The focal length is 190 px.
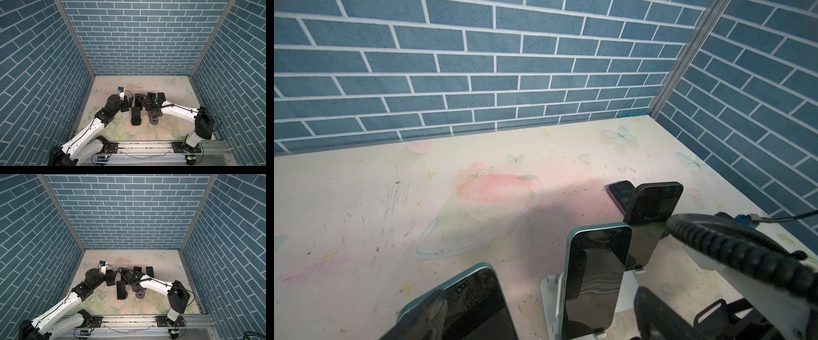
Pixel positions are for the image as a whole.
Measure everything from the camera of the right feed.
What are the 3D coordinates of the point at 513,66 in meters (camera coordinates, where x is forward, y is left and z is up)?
(0.473, 0.063, 0.275)

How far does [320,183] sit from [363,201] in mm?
102

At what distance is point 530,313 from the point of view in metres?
0.289

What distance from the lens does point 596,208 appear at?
0.429m

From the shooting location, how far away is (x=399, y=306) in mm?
273

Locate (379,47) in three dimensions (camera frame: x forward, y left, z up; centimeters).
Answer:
(36.3, 30.0, 24.6)

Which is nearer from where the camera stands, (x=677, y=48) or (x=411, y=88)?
(x=411, y=88)

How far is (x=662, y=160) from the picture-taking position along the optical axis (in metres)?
0.578

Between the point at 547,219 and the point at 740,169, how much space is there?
622 millimetres

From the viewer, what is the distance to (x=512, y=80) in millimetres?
498

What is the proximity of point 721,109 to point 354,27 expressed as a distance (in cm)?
91.8

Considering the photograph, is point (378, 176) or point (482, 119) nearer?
point (378, 176)

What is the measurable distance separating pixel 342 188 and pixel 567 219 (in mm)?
448

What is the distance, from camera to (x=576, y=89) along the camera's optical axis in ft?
1.917

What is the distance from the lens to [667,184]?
0.757ft

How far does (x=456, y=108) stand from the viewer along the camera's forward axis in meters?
0.497

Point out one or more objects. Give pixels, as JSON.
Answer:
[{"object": "dark glass screen", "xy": [476, 306]}]

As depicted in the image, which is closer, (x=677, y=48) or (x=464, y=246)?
(x=464, y=246)
